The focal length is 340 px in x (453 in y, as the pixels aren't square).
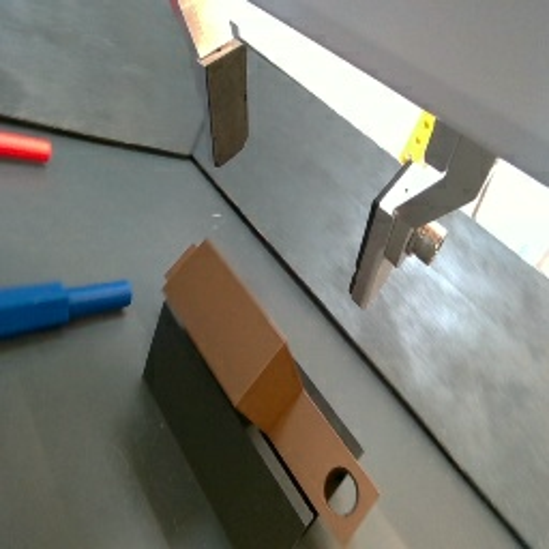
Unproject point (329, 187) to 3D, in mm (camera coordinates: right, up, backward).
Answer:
(84, 92, -463)

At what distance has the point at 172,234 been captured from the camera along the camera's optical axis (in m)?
0.356

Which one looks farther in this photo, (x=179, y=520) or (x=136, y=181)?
(x=136, y=181)

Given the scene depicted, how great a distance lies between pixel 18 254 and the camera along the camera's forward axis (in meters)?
0.237

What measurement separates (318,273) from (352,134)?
185 mm

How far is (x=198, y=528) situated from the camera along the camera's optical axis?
0.574 ft

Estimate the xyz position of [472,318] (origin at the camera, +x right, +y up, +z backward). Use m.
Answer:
(0.227, -0.035, -0.369)

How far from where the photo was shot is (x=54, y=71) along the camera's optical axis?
369 millimetres

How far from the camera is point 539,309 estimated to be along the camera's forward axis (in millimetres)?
362

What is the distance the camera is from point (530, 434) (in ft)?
1.047

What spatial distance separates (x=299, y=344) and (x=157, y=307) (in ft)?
0.460

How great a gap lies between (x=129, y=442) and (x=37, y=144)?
246 mm

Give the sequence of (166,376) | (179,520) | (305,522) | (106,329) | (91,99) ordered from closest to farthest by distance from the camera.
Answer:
(305,522), (179,520), (166,376), (106,329), (91,99)

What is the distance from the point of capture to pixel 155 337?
20.8 cm

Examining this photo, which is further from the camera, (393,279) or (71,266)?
(393,279)

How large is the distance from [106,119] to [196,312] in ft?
1.126

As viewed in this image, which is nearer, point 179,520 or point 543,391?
point 179,520

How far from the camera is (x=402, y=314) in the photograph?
1.254 ft

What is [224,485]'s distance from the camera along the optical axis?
179 mm

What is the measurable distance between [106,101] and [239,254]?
22.0cm

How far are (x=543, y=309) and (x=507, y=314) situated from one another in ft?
0.121

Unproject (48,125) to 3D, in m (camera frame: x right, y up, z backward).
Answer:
(-0.240, 0.124, -0.364)

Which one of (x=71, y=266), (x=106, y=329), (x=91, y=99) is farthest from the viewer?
(x=91, y=99)
